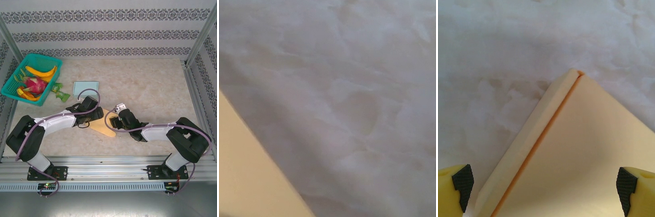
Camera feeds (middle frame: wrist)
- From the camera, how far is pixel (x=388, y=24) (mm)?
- 198 mm
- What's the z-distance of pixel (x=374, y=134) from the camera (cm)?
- 15.9 cm
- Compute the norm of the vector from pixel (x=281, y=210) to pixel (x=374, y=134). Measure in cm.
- 7.5 cm
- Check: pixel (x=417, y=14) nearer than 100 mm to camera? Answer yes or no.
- no
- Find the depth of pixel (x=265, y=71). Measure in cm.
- 17.3 cm
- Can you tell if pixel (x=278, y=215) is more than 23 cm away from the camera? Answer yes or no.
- no
